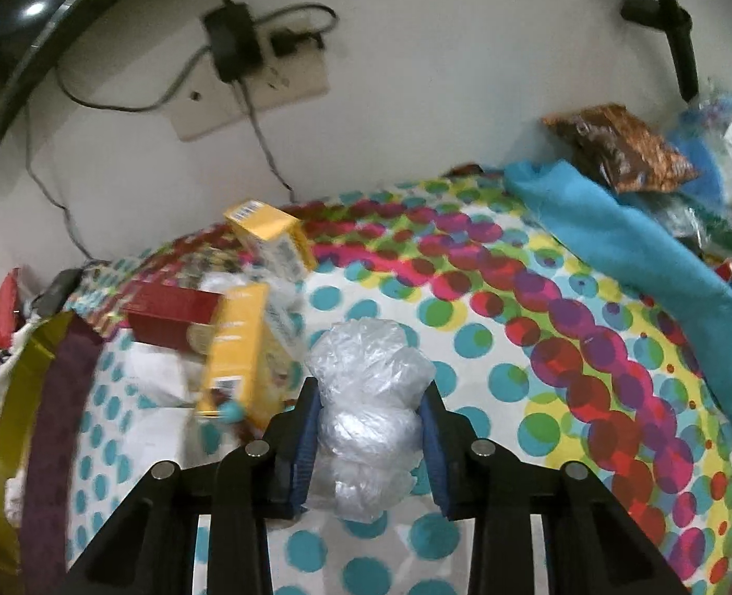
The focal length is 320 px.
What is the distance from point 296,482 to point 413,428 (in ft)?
0.148

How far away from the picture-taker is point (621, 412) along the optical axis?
13.1cm

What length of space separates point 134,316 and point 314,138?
0.239 meters

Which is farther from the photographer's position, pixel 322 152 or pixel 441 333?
pixel 322 152

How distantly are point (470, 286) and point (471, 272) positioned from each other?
1.4cm

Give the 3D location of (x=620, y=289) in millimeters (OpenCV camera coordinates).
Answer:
(187, -7, 182)

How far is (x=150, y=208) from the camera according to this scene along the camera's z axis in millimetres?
347

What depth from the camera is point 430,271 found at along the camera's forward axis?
0.772ft

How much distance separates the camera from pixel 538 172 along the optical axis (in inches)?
10.67

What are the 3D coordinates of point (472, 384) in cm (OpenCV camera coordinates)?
(6.1, 4.9, 17.0)

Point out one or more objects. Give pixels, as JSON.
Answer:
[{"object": "crumpled clear plastic bag", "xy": [364, 411]}, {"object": "blue cloth", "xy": [657, 274]}]

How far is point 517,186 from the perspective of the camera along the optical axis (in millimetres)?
256

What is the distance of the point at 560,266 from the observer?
0.689 feet

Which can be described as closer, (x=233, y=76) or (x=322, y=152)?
(x=233, y=76)

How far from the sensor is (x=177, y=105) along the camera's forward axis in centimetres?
24.9

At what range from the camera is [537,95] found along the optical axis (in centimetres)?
24.4

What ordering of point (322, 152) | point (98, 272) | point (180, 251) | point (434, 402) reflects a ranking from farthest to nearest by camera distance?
point (98, 272) → point (180, 251) → point (322, 152) → point (434, 402)

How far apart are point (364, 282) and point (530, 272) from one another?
124 mm
